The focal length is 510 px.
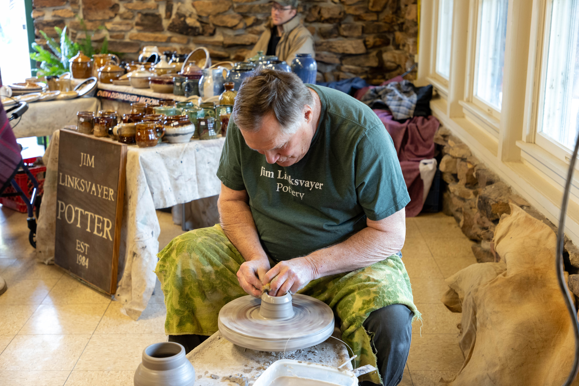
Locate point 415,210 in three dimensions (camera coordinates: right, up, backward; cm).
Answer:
(93, -13, -371)

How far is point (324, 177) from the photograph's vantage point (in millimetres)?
1567

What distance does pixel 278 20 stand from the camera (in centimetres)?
482

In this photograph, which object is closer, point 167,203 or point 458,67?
point 167,203

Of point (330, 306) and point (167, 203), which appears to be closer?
point (330, 306)

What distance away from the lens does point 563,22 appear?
6.70 feet

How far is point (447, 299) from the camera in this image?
2.17 metres

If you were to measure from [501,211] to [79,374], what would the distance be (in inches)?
78.2

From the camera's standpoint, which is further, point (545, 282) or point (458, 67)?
point (458, 67)

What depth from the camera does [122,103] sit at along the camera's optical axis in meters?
3.78

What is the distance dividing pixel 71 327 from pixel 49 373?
1.10ft

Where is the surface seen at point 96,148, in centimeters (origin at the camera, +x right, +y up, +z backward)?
(-97, 22, -253)

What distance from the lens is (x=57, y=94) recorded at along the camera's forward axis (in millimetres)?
3684

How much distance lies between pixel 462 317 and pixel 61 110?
3.08 metres

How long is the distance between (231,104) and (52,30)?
13.1ft

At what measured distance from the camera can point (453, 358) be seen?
2.04 metres

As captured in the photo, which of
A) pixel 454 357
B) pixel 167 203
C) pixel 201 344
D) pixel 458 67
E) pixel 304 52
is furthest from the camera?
pixel 304 52

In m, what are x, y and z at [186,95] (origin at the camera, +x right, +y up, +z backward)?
(-0.67, 0.63, -3.28)

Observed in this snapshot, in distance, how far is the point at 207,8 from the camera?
17.6 feet

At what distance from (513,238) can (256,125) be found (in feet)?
3.67

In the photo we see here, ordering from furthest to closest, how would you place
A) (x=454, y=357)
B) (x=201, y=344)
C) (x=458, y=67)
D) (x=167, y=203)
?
(x=458, y=67), (x=167, y=203), (x=454, y=357), (x=201, y=344)

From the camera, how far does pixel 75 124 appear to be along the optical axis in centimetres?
380

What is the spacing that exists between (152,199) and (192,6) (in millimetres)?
3652
